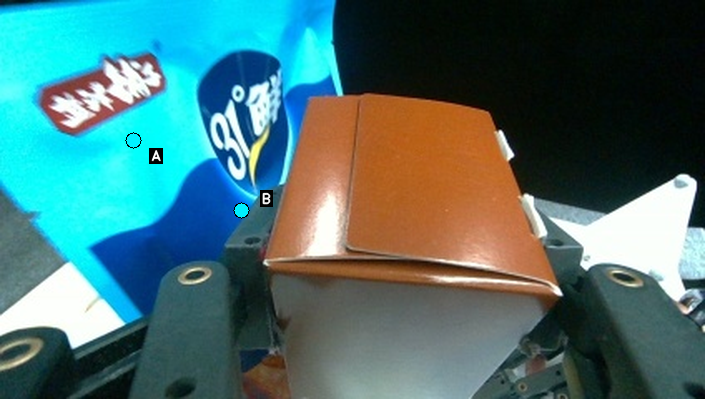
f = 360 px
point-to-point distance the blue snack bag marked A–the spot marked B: 5 cm
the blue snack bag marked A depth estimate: 10 cm
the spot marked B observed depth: 15 cm
